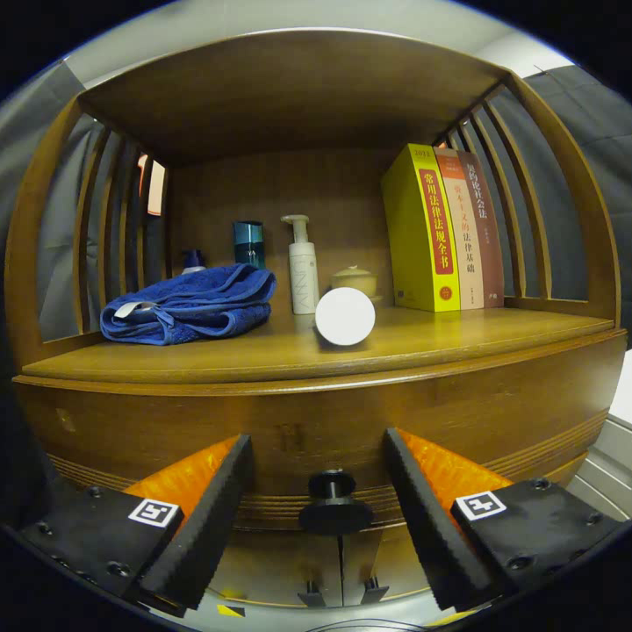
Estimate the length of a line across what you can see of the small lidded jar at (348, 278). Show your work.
Physical size ≈ 7.8 cm
Endpoints: (334, 274), (376, 286)
Size in the image = sqrt((376 - 334)^2 + (286 - 274)^2) = 44 px
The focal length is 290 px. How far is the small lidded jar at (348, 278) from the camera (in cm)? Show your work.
Depth = focal length * physical size / size in the image = 290 * 7.8 / 44 = 51.4 cm
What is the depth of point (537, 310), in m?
0.297
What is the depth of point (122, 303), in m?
0.301
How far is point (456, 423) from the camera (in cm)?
15.8
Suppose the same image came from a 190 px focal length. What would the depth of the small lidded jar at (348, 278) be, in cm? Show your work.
Depth = focal length * physical size / size in the image = 190 * 7.8 / 44 = 33.7 cm
